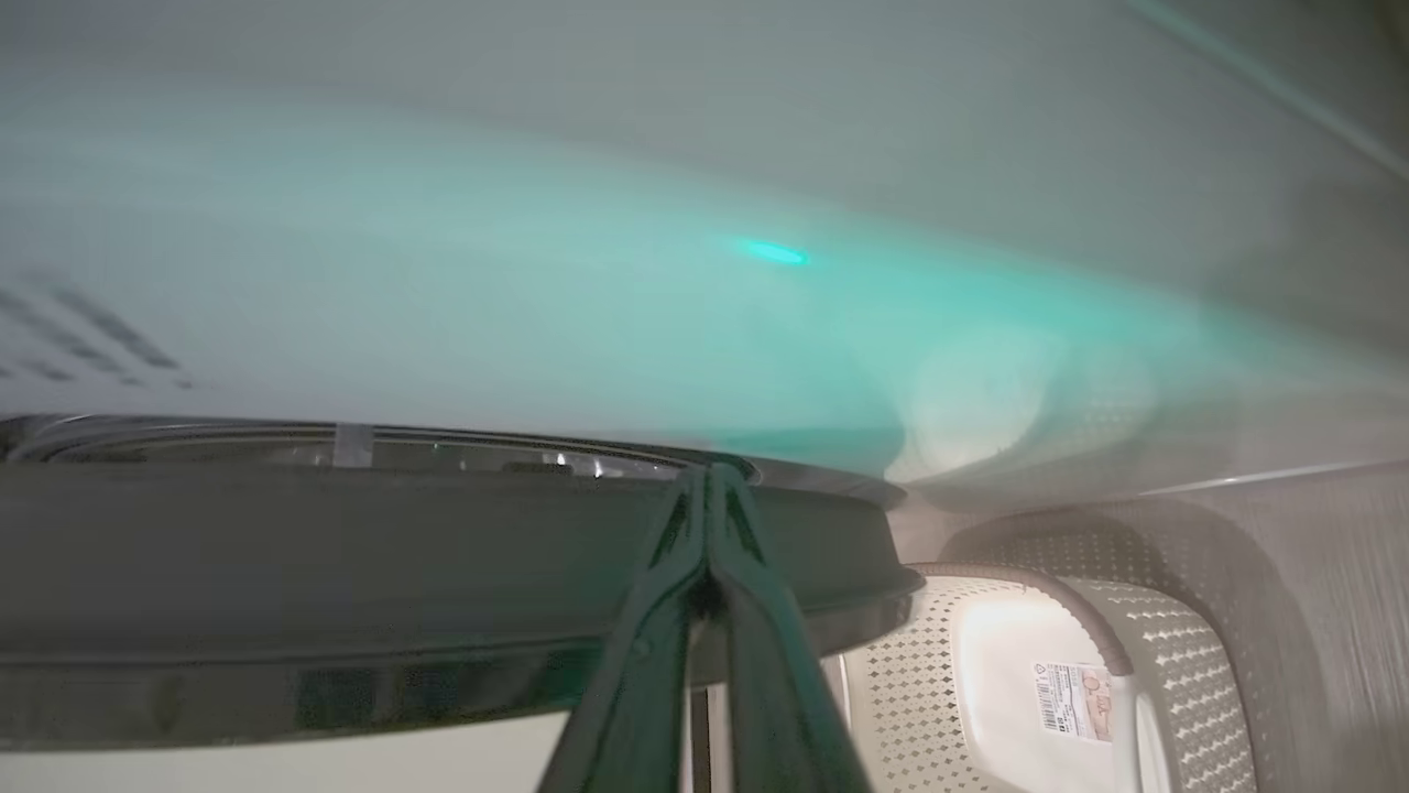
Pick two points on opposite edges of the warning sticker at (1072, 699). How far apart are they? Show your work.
Actual size ≈ 6.1 cm
Edges: (1072, 664), (1072, 736)
Size in the image = 736 - 664 = 72 px
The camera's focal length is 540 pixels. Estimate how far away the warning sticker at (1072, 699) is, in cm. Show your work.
Distance from the camera = focal length × actual size / size in the image = 540 × 6.1 / 72 = 45.8 cm
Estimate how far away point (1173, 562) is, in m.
0.391
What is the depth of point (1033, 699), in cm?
48.4
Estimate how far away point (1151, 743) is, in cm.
26.7
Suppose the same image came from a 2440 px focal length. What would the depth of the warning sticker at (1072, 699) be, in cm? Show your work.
Distance from the camera = focal length × actual size / size in the image = 2440 × 6.1 / 72 = 206.7 cm
